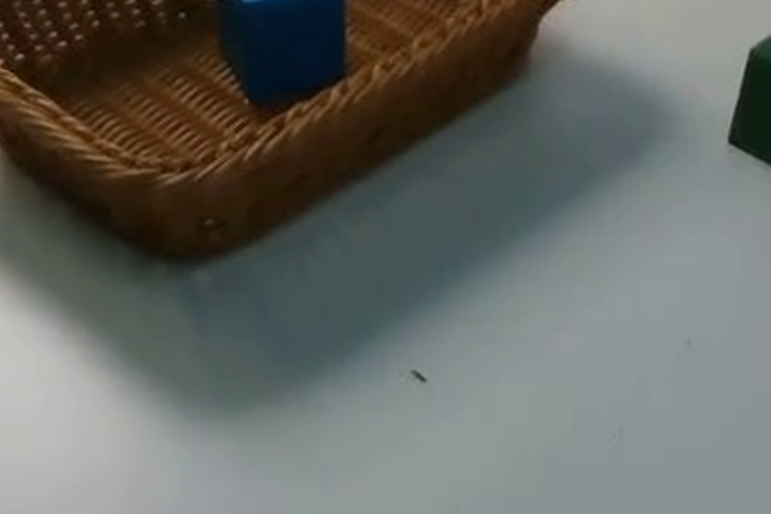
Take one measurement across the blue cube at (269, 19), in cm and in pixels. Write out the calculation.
Real size ~ 5.7 cm
Edges: (221, 24), (343, 12)
Size in pixels = sqrt((343 - 221)**2 + (24 - 12)**2) = 123 px
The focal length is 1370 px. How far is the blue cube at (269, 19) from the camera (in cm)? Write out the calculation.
Depth = focal length * real size / size in pixels = 1370 * 5.7 / 123 = 63.5 cm
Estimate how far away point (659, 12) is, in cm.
74.1
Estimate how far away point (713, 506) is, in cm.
50.9
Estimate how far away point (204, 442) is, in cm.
52.3
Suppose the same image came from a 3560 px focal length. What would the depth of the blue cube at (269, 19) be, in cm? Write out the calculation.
Depth = focal length * real size / size in pixels = 3560 * 5.7 / 123 = 165.0 cm
